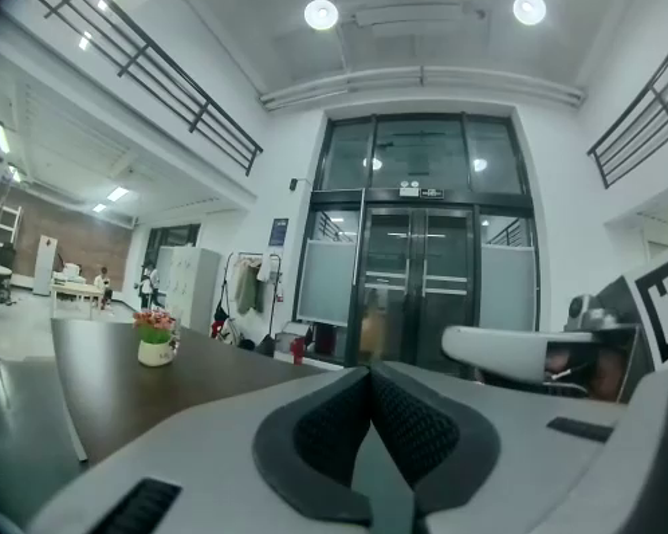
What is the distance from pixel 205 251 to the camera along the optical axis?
3075mm

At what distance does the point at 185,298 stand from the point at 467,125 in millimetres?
5456

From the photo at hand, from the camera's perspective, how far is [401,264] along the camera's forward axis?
102.61 inches

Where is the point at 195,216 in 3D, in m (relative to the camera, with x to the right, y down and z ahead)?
(-2.985, -1.055, 3.949)

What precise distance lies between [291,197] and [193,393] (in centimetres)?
295.6

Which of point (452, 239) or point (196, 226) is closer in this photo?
point (452, 239)

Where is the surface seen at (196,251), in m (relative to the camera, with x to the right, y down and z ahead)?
(-2.216, -0.244, 3.020)

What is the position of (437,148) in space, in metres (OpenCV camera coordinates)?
(1.634, -1.959, 2.738)

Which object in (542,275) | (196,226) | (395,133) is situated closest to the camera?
(542,275)

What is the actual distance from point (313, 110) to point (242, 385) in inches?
170.33

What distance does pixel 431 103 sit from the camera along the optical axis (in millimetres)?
2644

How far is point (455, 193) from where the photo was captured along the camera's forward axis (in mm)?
2416

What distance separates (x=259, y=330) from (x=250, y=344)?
0.236 meters

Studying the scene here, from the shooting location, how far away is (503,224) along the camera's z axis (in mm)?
2195

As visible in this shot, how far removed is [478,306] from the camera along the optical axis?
2121 millimetres

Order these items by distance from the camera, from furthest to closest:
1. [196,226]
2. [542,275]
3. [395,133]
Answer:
[196,226], [395,133], [542,275]

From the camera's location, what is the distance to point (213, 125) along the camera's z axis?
255.4 centimetres

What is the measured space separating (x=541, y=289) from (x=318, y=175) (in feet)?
12.364

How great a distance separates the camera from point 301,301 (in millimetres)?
3073

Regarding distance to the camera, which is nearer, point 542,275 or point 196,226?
point 542,275

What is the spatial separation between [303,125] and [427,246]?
10.067ft

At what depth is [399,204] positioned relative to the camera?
107.61 inches

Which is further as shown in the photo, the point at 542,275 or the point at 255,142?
the point at 255,142
